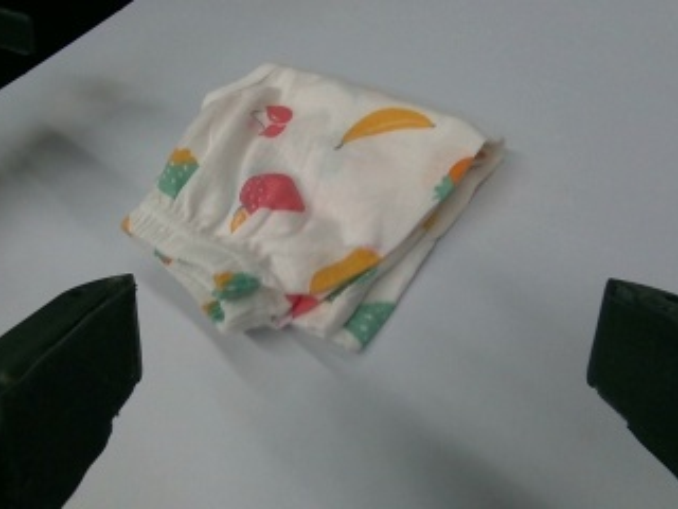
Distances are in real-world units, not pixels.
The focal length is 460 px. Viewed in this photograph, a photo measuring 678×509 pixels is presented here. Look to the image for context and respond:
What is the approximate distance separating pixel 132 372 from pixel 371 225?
126mm

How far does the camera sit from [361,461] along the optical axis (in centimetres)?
15.0

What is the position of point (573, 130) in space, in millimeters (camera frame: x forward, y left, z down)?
(215, -107, -57)

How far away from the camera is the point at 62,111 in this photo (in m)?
0.378

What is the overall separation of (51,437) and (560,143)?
219mm

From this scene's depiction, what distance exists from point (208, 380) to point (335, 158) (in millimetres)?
117

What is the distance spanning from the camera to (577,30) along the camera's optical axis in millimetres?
259

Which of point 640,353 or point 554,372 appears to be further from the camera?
point 554,372

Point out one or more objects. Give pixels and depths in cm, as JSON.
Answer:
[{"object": "cloth", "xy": [312, 202], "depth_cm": 21.3}]

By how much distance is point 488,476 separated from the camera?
139mm

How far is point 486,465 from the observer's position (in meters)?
0.141

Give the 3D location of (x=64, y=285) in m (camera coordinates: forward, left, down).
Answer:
(0.239, 0.148, 0.017)

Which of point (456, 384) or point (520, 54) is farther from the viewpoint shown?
point (520, 54)

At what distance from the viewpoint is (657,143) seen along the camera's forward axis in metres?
0.198

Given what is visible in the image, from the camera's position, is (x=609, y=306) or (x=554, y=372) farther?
(x=554, y=372)

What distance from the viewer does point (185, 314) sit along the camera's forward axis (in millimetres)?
202

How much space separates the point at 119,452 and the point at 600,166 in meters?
0.226

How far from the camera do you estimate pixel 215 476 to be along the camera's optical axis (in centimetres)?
15.8
